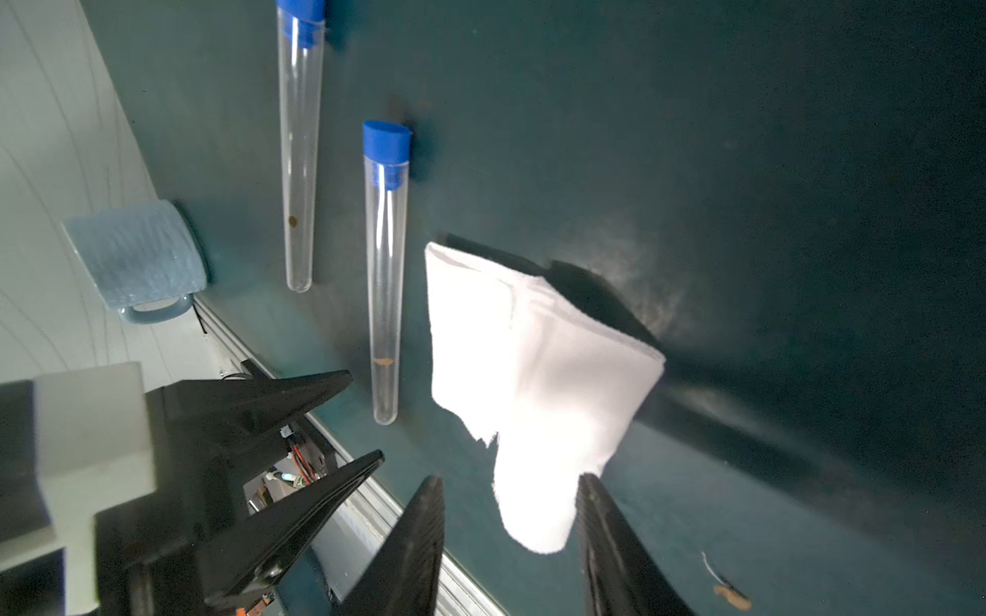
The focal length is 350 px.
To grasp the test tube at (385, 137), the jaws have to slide left.
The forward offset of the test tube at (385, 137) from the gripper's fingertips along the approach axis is 6.9 cm.
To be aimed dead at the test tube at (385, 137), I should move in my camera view up.
